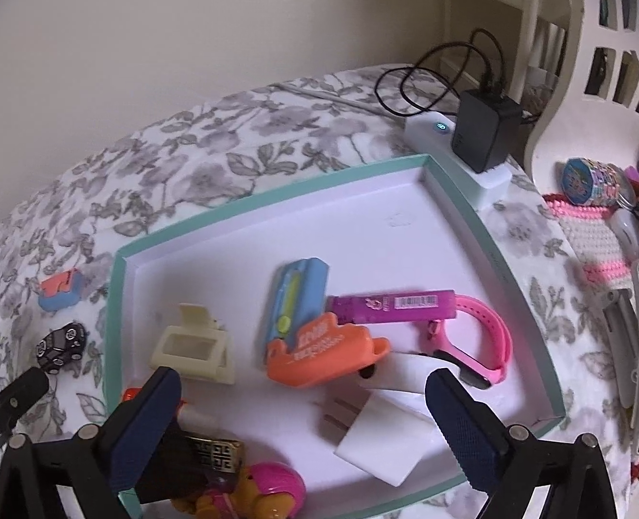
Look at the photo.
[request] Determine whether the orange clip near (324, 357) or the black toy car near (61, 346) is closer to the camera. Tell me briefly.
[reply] The orange clip is closer to the camera.
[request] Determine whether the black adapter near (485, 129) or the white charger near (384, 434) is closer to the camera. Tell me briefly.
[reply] The white charger is closer to the camera.
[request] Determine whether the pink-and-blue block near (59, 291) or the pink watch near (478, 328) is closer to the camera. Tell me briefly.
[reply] The pink watch is closer to the camera.
